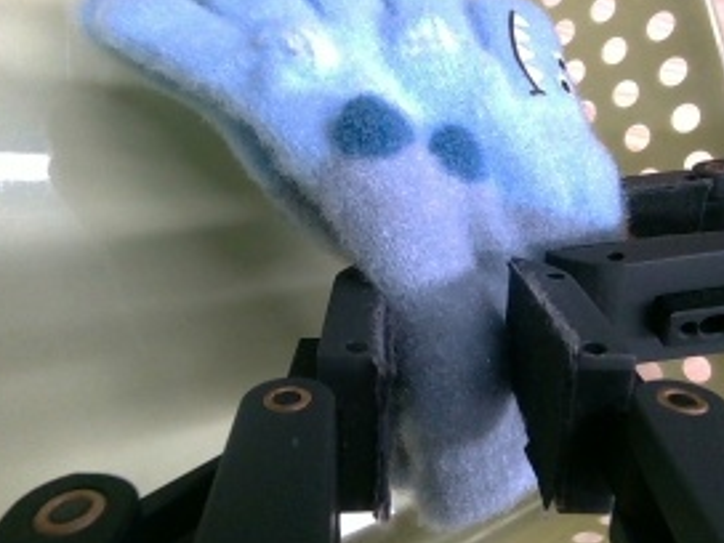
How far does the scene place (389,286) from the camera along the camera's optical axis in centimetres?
8.4

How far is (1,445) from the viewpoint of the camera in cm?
12.1

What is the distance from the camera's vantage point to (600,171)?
0.117 meters

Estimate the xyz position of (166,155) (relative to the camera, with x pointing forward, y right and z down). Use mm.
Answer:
(151, -50, -30)

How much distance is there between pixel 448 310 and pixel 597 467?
0.030m

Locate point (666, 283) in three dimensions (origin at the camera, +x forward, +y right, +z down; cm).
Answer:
(10.0, 5.5, 0.2)

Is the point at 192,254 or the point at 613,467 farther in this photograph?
the point at 192,254

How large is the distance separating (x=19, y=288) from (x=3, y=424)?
0.093 feet

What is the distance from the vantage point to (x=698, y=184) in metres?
0.121

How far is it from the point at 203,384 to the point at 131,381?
17 millimetres

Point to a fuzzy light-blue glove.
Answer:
[421,153]

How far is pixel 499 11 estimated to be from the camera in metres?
0.125

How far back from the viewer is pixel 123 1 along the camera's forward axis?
0.308 feet

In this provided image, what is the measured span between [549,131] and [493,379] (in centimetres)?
5.6

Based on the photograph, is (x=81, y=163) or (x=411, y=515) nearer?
(x=81, y=163)

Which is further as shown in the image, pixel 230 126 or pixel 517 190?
pixel 517 190

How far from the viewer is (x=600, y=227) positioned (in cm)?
11.6

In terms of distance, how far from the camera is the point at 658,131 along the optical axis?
0.176 m
